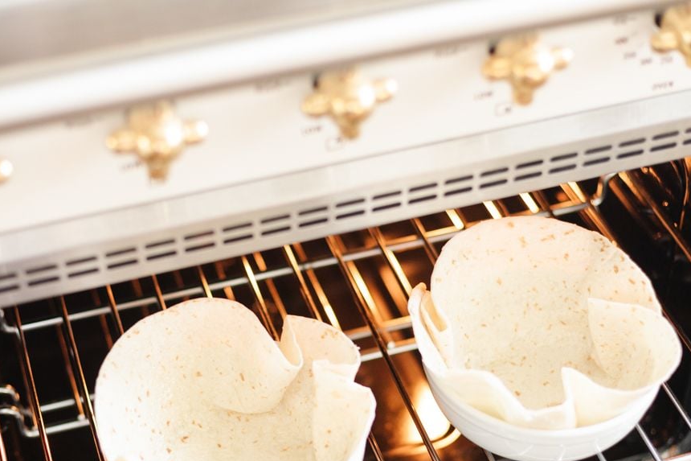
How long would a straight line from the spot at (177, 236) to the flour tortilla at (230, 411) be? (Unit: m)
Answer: 0.238
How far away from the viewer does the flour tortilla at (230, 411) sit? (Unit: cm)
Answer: 113.6
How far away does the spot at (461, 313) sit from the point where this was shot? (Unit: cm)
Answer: 114.6
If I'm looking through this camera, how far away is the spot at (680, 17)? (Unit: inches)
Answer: 34.7
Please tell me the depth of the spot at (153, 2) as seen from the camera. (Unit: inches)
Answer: 33.8
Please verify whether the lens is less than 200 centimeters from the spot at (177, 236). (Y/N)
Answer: Y
